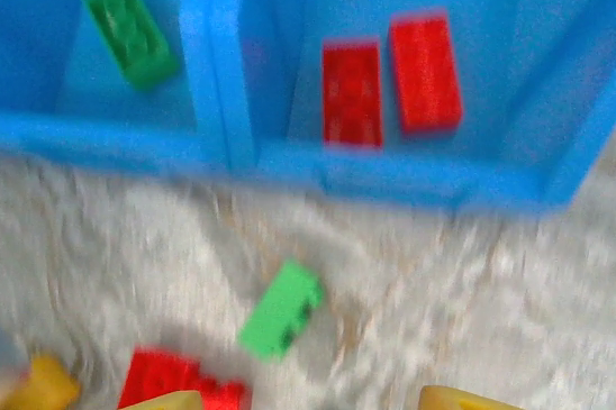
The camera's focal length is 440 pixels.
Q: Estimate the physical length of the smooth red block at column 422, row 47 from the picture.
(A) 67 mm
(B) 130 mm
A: A
